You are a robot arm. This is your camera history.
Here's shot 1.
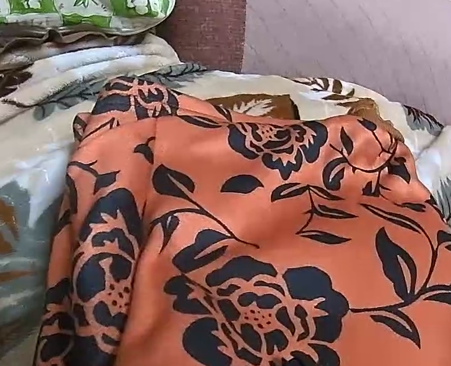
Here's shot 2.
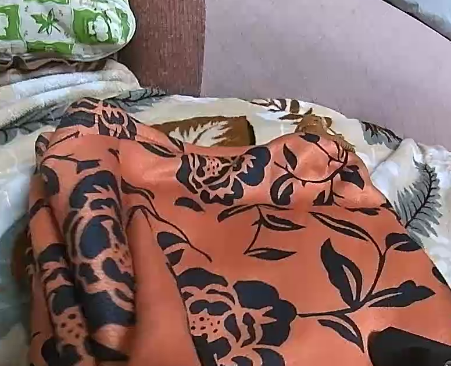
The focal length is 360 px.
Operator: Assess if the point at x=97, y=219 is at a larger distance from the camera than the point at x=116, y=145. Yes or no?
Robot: no
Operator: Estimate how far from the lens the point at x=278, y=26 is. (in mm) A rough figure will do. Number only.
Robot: 448
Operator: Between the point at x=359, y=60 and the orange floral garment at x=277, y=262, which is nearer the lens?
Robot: orange floral garment at x=277, y=262
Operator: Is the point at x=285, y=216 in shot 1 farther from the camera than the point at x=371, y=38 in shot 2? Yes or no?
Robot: no
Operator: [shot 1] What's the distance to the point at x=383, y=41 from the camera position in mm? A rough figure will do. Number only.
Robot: 447
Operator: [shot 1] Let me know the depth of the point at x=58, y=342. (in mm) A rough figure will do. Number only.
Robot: 104
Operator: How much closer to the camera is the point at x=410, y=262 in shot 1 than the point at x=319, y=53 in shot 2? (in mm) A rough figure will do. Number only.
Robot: 321
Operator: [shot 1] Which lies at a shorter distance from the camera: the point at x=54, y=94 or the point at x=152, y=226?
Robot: point at x=152, y=226
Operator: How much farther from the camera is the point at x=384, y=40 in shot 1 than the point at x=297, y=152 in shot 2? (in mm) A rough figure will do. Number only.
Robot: 206
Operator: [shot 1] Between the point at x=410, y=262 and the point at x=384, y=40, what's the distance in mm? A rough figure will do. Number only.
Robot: 404
